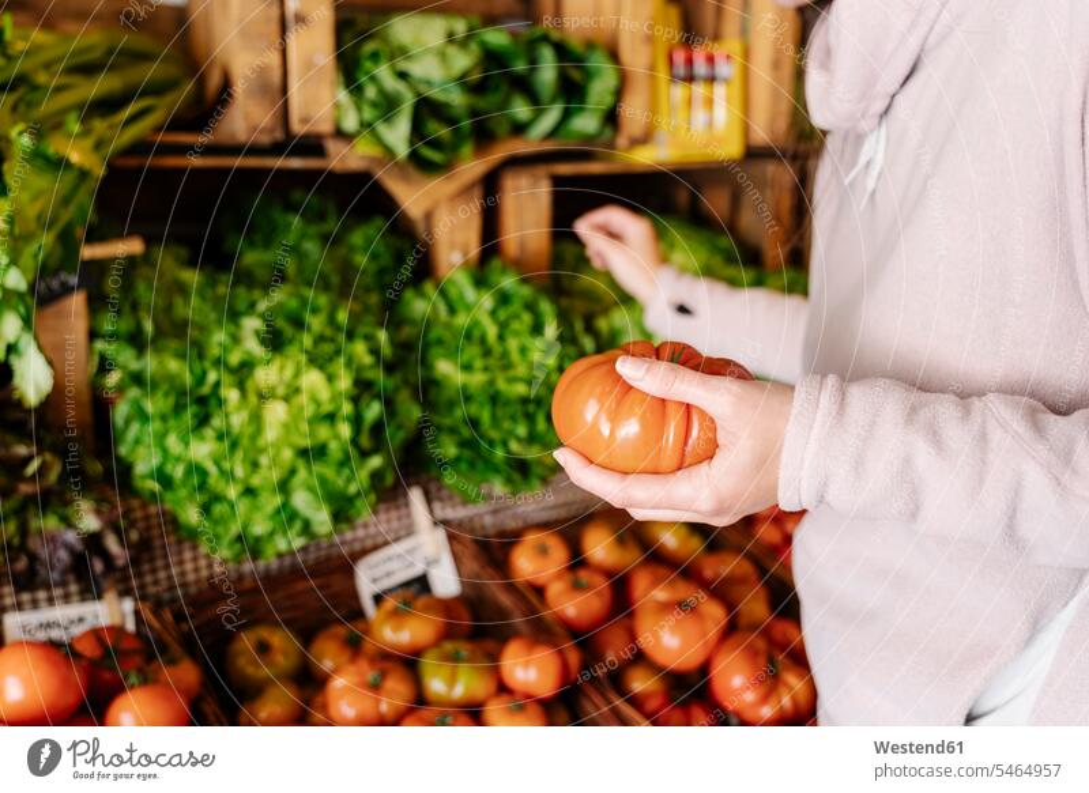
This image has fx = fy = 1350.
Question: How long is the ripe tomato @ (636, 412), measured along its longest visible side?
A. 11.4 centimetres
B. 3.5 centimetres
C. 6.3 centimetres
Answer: A

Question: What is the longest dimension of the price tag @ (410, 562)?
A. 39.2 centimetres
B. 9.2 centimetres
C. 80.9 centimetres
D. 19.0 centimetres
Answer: B

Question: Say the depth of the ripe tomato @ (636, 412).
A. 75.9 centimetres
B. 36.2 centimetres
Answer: A

